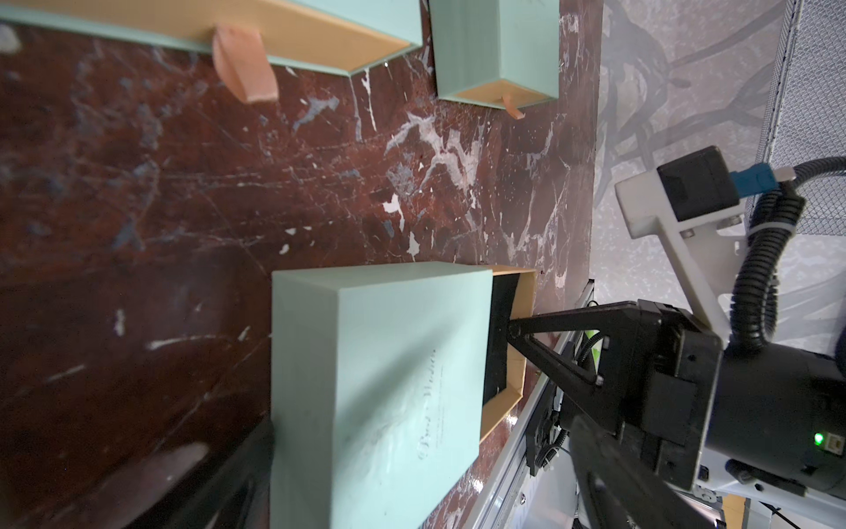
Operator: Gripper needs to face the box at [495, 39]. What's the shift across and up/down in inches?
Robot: right: 1.3; up: 4.4
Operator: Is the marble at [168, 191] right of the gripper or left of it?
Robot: left
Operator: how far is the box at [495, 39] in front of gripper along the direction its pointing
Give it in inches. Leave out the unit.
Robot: 3.8
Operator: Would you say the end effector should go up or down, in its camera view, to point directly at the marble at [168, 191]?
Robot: up
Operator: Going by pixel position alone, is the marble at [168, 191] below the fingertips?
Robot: no
